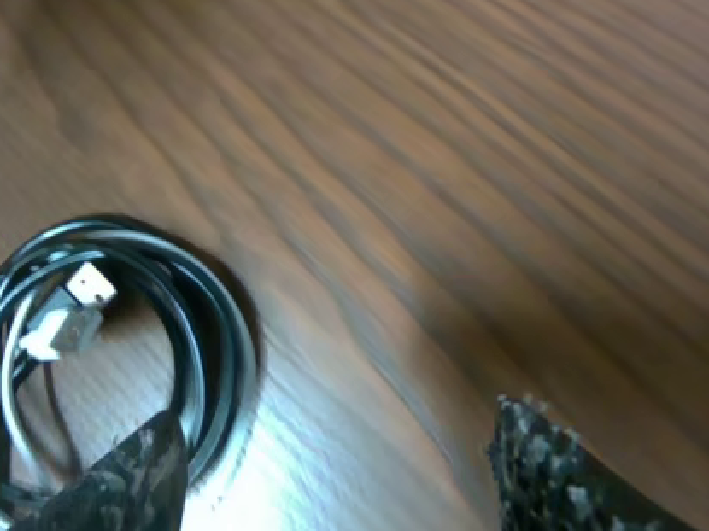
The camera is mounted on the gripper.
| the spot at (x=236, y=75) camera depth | 180 millimetres. |
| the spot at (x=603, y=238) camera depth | 150 millimetres. |
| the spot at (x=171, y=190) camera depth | 180 millimetres. |
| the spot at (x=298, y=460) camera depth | 160 millimetres. |
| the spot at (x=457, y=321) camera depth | 156 millimetres. |
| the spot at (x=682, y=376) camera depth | 142 millimetres. |
